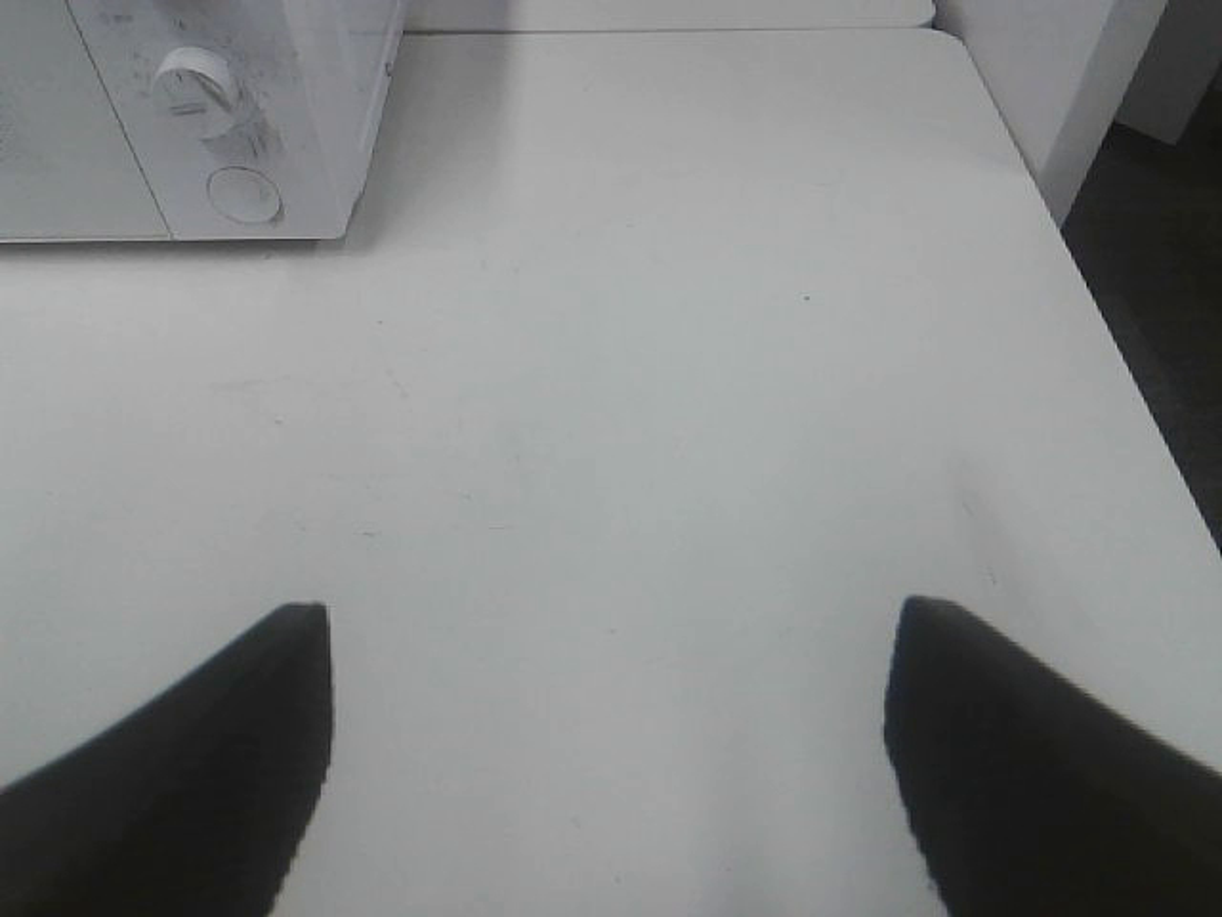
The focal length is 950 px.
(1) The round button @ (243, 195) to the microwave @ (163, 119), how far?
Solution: 2.0 inches
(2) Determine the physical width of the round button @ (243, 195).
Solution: 1.4 inches
